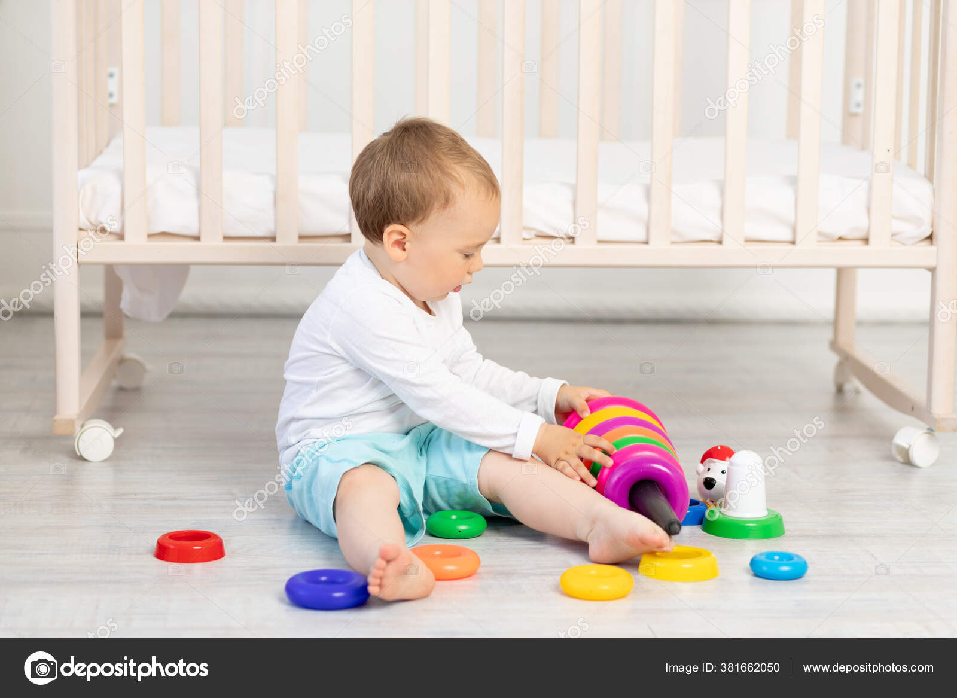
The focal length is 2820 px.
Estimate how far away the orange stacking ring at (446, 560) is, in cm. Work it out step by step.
Edge pixels: (420, 560), (479, 557)
Physical span ≈ 5.6 cm
Span in the image = √((479 − 420)² + (560 − 557)²) = 59 px
Depth = focal length × physical span / span in the image = 2820 × 5.6 / 59 = 267.7 cm
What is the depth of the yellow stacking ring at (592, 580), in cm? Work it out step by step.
Edge pixels: (559, 582), (634, 582)
Physical span ≈ 6.9 cm
Span in the image = 634 − 559 = 75 px
Depth = focal length × physical span / span in the image = 2820 × 6.9 / 75 = 259.4 cm
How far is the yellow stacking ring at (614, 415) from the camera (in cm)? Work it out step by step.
Edge pixels: (568, 426), (659, 425)
Physical span ≈ 9.1 cm
Span in the image = √((659 − 568)² + (426 − 425)²) = 91 px
Depth = focal length × physical span / span in the image = 2820 × 9.1 / 91 = 282.0 cm
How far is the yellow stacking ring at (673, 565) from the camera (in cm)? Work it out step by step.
Edge pixels: (639, 563), (717, 563)
Physical span ≈ 7.4 cm
Span in the image = 717 − 639 = 78 px
Depth = focal length × physical span / span in the image = 2820 × 7.4 / 78 = 267.5 cm
